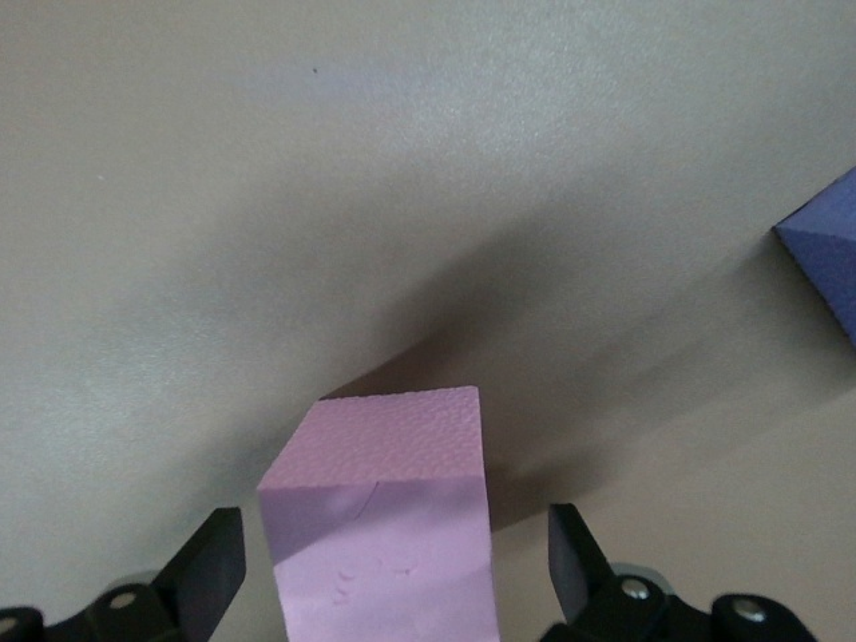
Camera frame question: should the TCP go up or down to point at the pink block at <372, 498>?
Up.
How far are you from the purple block at <819, 233>? Measure from the fingertips.
Roughly 5.8 inches.
how far away is the pink block at <372, 498> from the camera in this shot
Roughly 5.1 inches.
